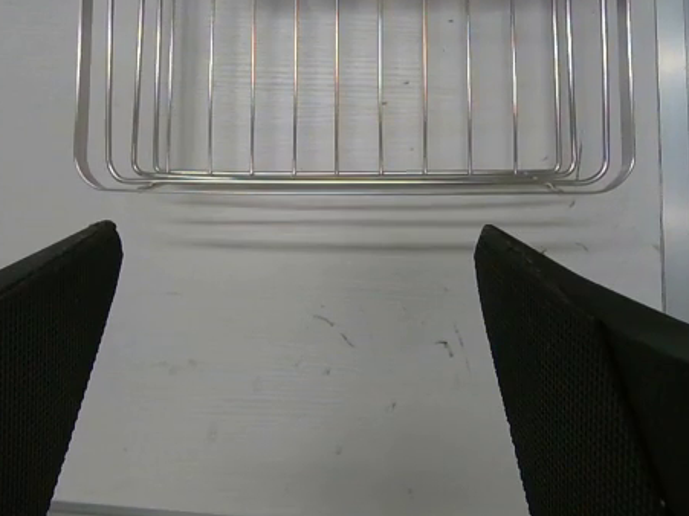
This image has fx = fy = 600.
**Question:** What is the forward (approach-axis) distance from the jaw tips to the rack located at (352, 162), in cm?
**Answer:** 19.8 cm

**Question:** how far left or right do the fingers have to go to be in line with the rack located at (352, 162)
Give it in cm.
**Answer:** 2.7 cm right

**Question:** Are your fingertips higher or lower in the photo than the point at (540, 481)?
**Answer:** higher

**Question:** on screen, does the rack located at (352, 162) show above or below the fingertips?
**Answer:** above

